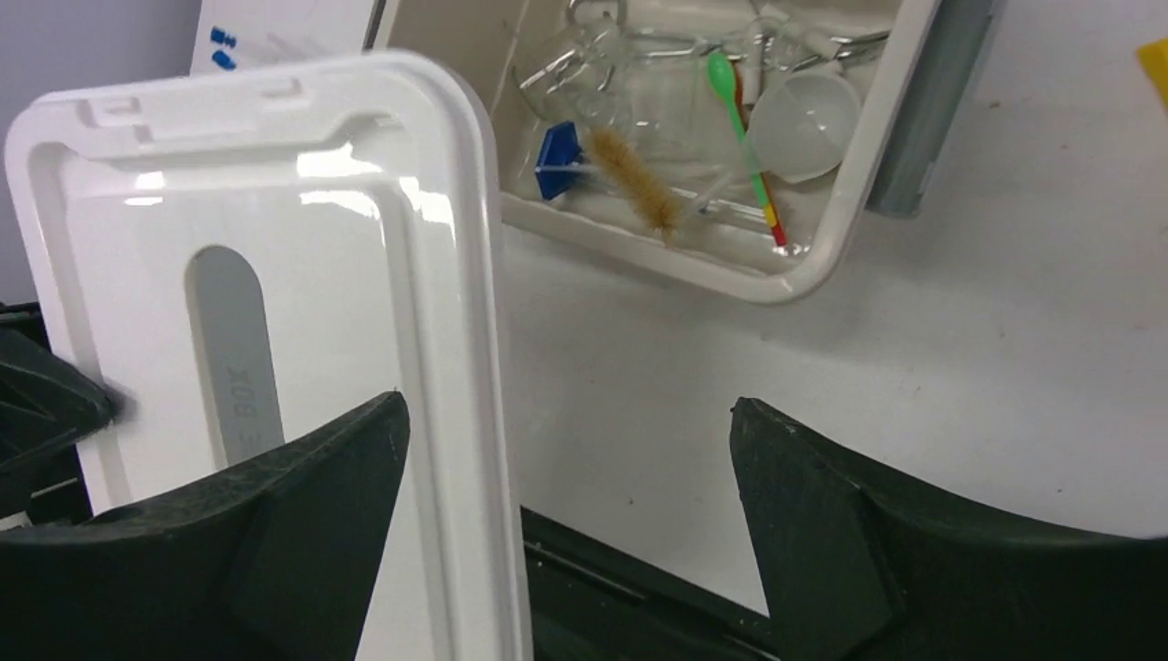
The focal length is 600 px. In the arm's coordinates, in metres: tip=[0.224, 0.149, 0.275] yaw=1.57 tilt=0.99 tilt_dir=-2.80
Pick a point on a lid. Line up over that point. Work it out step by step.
Lid: at (289, 182)
Spot straight below the gripper: (760, 371)
Error right in the image ≈ -0.116 m
Error up in the image ≈ 0.072 m
Image right, in the arm's axes = (cos(yaw), sin(yaw)) = (cos(1.57), sin(1.57)) = (0.001, 1.000)
Image up, in the arm's axes = (-sin(yaw), cos(yaw)) = (-1.000, 0.001)
Move = error right × image right + error up × image up = -0.116 × (0.001, 1.000) + 0.072 × (-1.000, 0.001) = (-0.072, -0.116) m
Goal = tip + move = (0.224, 0.149) + (-0.072, -0.116) = (0.152, 0.033) m
Distance to move = √((-0.072)² + (-0.116)²) = 0.137 m
Lined up before the move (within 0.02 m)? 0.137 ≥ 0.02, so no
